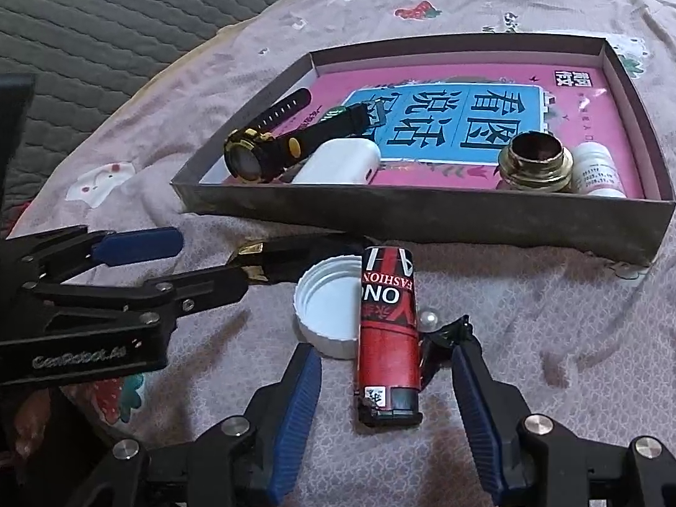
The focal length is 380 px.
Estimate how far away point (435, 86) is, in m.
0.30
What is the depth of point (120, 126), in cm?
39.5
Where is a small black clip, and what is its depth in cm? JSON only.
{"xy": [448, 336], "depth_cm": 15.1}
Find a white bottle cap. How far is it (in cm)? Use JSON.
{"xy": [327, 305], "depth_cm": 17.7}
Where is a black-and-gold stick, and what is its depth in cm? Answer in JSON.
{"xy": [280, 258], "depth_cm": 20.0}
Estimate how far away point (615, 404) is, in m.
0.12
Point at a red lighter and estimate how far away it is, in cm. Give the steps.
Location: (389, 330)
Opposite edges: (359, 336), (419, 336)
Size in pixels = 419 - 359 = 60 px
Actual size ≈ 2.4 cm
Depth = focal length × actual size / size in pixels = 380 × 2.4 / 60 = 15.2 cm
